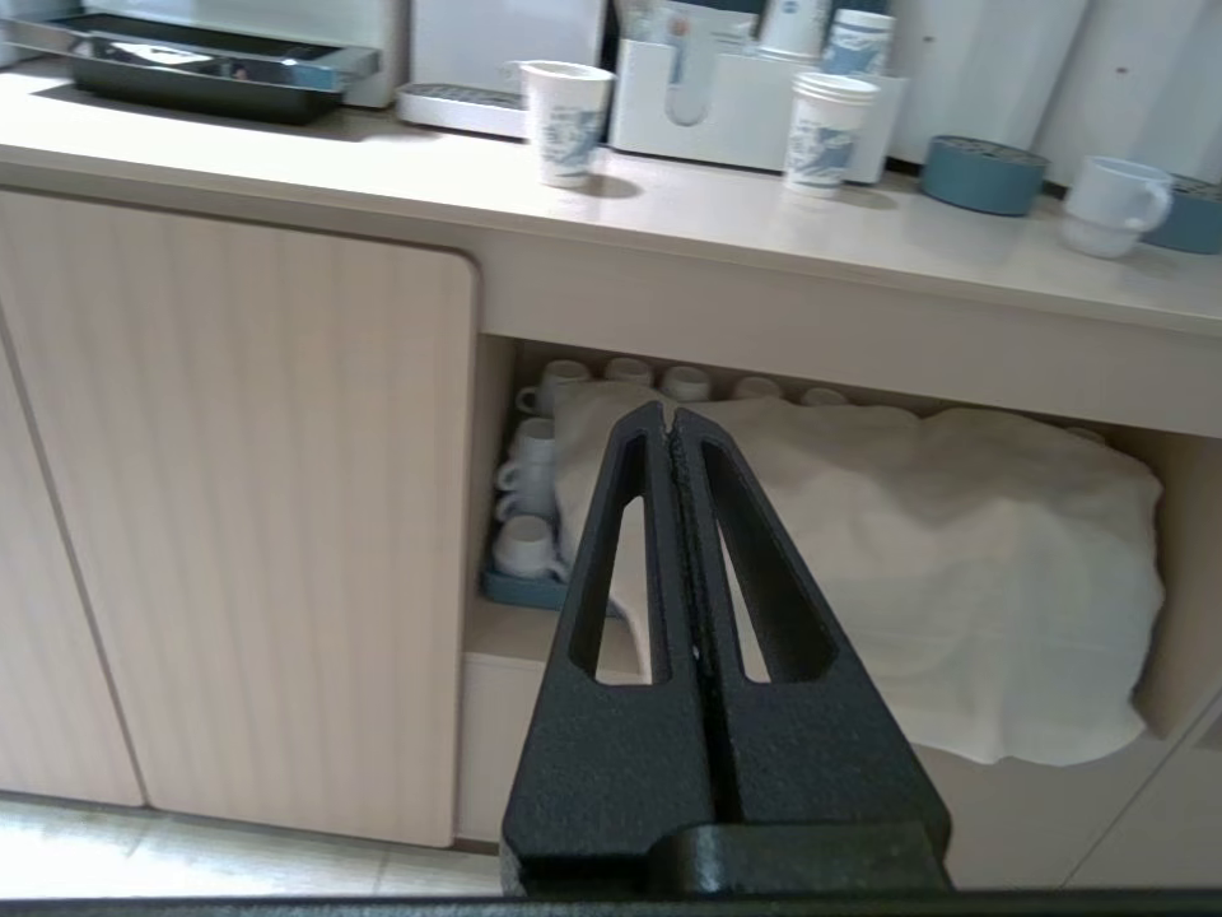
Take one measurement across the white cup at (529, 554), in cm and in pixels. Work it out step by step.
Physical span ≈ 7.2 cm
Endpoints: (529, 578), (531, 516)
Span in the image = √((531 - 529)² + (578 - 516)²) = 62 px
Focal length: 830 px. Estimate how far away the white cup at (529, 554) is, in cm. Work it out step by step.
Distance = focal length · physical span / span in the image = 830 · 7.2 / 62 = 96.4 cm
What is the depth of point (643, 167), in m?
0.803
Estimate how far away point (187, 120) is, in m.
0.739
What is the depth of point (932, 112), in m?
0.889
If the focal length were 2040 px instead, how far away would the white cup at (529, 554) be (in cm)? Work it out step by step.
Distance = focal length · physical span / span in the image = 2040 · 7.2 / 62 = 236.9 cm
